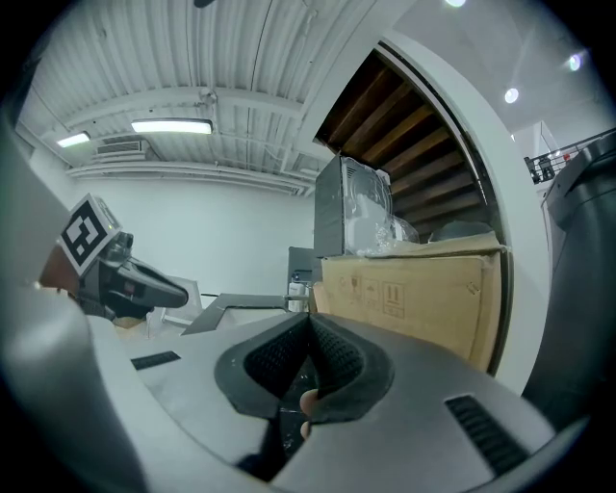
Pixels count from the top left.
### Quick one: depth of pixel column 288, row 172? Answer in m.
2.2m

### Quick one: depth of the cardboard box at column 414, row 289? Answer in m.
0.2m

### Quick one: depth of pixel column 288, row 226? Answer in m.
2.8m

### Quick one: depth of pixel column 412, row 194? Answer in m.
1.6m

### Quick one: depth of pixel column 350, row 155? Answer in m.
1.0m

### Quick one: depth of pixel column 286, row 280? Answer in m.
2.6m

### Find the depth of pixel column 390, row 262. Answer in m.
0.3m

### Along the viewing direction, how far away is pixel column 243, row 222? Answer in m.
2.5m

